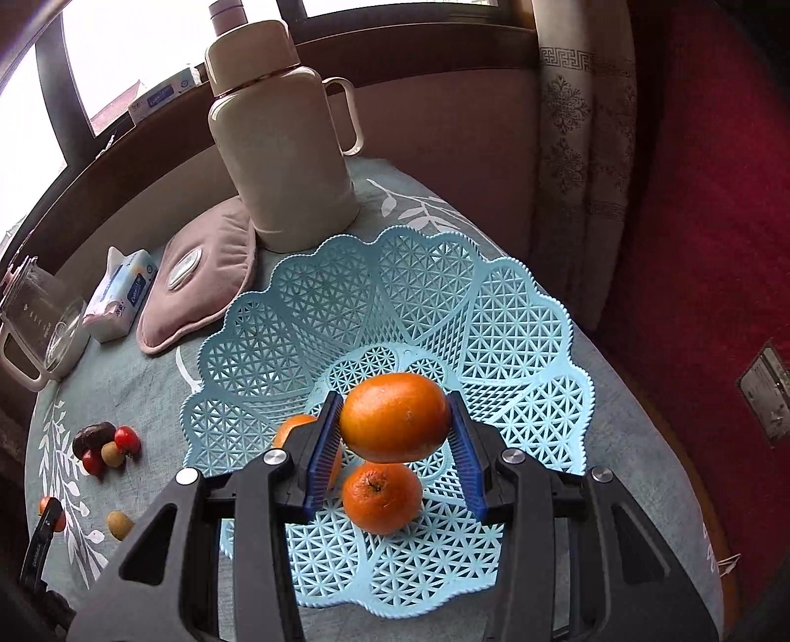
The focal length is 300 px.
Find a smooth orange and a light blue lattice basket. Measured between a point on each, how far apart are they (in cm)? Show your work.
Smooth orange: pixel (396, 415), depth ≈ 9.8 cm
Light blue lattice basket: pixel (346, 313), depth ≈ 21.5 cm
Offset across the image ≈ 5.1 cm
Depth offset = 21.5 − 9.8 = 11.7 cm
Straight-line distance = √(offset across the image² + depth offset²) = √(5.1² + 11.7²) = 12.8 cm
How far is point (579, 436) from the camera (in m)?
0.104
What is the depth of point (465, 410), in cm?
10.3
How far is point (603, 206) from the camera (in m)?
0.603
